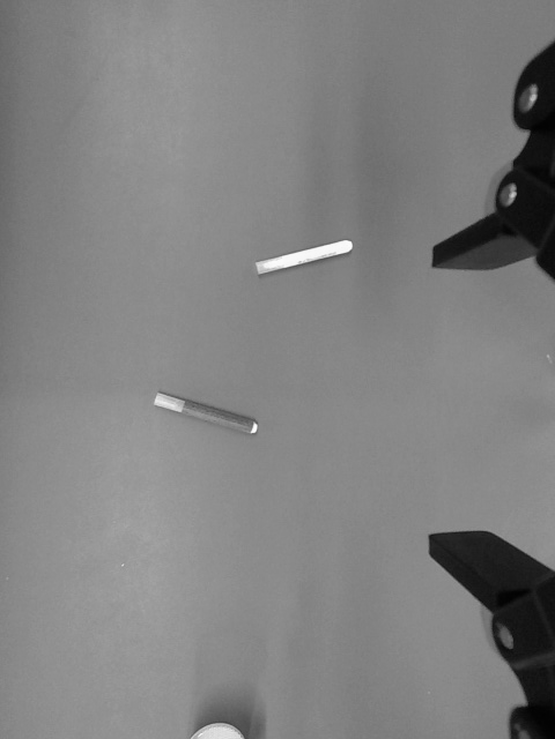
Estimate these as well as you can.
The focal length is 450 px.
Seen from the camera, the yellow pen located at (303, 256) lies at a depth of 592 millimetres.
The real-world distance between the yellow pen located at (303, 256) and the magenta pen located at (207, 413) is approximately 241 millimetres.
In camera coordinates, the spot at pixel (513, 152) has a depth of 647 millimetres.
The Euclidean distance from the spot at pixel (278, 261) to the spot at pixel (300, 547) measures 383 millimetres.
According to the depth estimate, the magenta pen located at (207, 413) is 570 millimetres from the camera.
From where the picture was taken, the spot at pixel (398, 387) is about 621 millimetres away.
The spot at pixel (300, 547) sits 600 millimetres from the camera.
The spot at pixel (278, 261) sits 587 millimetres from the camera.
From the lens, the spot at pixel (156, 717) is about 571 millimetres away.
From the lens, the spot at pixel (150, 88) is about 561 millimetres away.
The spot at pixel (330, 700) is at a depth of 609 millimetres.
